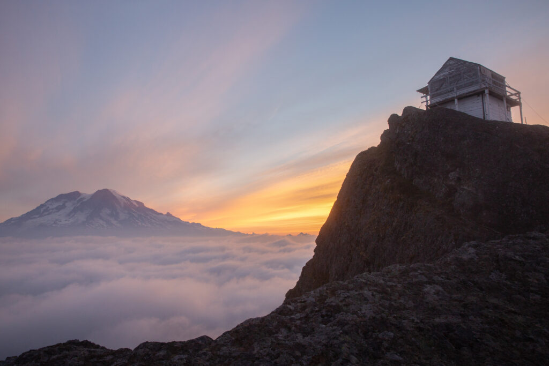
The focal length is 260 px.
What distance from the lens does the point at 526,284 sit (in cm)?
849

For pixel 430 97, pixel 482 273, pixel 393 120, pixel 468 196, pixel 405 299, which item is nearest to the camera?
pixel 405 299

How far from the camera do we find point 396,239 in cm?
2127

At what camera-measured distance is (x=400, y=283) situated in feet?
28.1

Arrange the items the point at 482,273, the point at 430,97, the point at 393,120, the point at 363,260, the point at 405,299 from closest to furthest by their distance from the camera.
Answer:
the point at 405,299 < the point at 482,273 < the point at 363,260 < the point at 393,120 < the point at 430,97

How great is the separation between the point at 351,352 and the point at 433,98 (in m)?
44.6

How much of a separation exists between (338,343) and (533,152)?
2282 centimetres

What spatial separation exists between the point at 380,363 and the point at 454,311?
10.5 feet

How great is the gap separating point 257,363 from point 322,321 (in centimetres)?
215

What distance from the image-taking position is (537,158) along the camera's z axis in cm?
1886

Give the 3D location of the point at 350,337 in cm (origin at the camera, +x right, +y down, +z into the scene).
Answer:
(179, 361, 618)

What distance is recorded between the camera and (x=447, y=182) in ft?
69.4

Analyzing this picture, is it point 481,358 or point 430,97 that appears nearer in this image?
point 481,358

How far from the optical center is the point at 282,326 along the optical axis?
6812mm

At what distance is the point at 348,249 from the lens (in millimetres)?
27000

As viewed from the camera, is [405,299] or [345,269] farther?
[345,269]

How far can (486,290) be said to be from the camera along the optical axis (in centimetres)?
820

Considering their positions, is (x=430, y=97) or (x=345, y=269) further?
(x=430, y=97)

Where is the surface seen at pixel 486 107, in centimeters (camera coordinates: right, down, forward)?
(2854, -1020, 3566)

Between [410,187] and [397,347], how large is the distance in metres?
20.3

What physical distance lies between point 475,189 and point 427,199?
324 cm

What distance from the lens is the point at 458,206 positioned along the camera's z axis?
19250mm

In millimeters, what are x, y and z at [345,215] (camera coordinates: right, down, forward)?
(8112, 3674, 30172)
